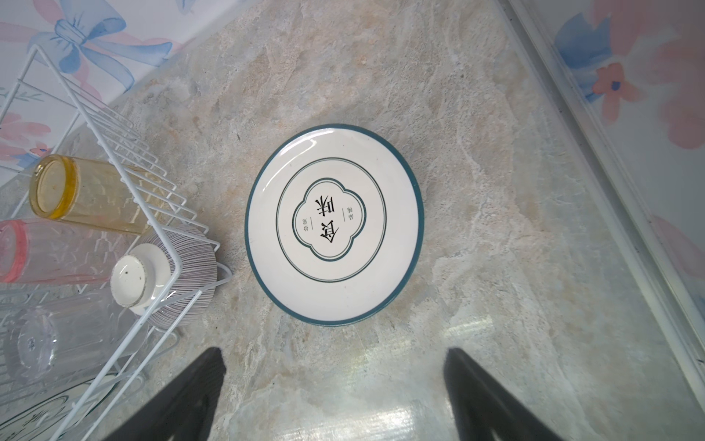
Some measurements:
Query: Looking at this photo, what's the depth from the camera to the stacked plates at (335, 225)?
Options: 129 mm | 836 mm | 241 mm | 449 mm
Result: 241 mm
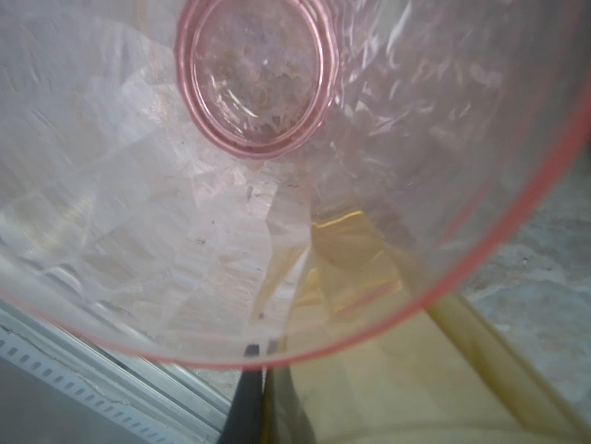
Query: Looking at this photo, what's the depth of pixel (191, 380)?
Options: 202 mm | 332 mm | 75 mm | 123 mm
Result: 202 mm
